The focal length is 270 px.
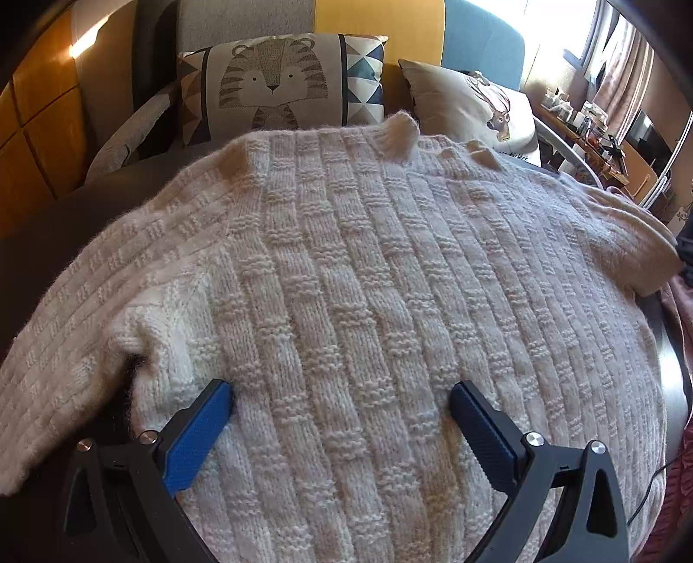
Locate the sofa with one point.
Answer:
[377, 26]

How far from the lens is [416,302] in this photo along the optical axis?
12.5cm

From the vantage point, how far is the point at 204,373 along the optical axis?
3.98 inches

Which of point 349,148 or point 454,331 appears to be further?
point 349,148

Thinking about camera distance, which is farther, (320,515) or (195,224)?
(195,224)

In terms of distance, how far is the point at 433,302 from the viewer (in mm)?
127

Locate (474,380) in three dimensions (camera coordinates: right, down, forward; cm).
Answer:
(6.1, 3.6, 10.7)

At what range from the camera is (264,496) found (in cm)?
7.8

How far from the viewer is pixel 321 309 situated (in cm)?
12.0

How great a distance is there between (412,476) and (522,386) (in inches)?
2.84

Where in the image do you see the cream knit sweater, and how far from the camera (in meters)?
(390, 303), 0.124 meters

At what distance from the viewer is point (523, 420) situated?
0.323 ft

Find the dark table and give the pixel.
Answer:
(52, 216)

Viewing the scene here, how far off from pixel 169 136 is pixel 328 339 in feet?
2.43

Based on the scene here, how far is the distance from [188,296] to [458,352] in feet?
0.43

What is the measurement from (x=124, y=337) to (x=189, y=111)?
2.065 feet

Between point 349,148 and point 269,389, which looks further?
point 349,148

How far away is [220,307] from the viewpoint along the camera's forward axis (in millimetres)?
116

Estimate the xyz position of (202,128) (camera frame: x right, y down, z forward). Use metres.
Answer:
(-0.320, -0.403, 0.457)

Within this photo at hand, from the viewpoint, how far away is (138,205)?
169 mm
